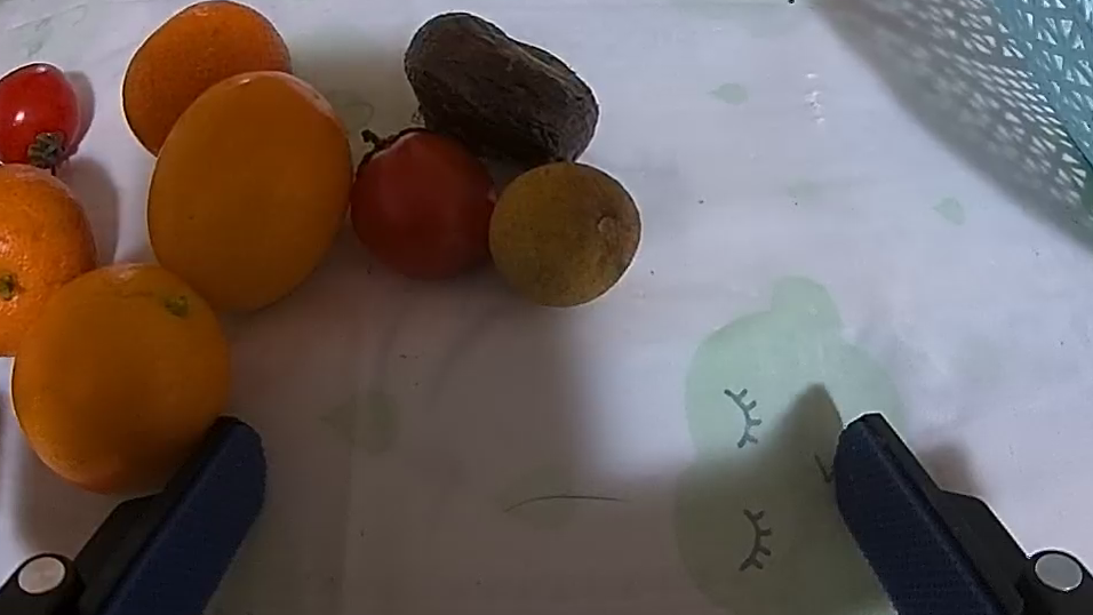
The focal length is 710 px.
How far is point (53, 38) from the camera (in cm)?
18.7
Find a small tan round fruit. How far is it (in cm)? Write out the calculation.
Position in the image: (565, 225)
Edges: (530, 299), (596, 168)
Size in pixels = sqrt((596 - 530)^2 + (299 - 168)^2) = 147 px
Real size ≈ 2.5 cm
Distance from the camera = focal length * real size / size in pixels = 710 * 2.5 / 147 = 12.1 cm
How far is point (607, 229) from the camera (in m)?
0.116
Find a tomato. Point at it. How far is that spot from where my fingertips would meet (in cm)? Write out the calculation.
Where the fingertips would meet: pixel (548, 423), depth ≈ 12.9 cm
Tomato: pixel (420, 189), depth ≈ 12.2 cm
Forward = object depth - fingertip depth = 12.2 - 12.9 = -0.7 cm
Right of the fingertips ≈ -2.2 cm
Down from the fingertips ≈ -4.4 cm
Distance = sqrt(forward^2 + right^2 + down^2) = sqrt((-0.7)^2 + (-2.2)^2 + (-4.4)^2) = 5.0 cm
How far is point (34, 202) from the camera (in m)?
0.110
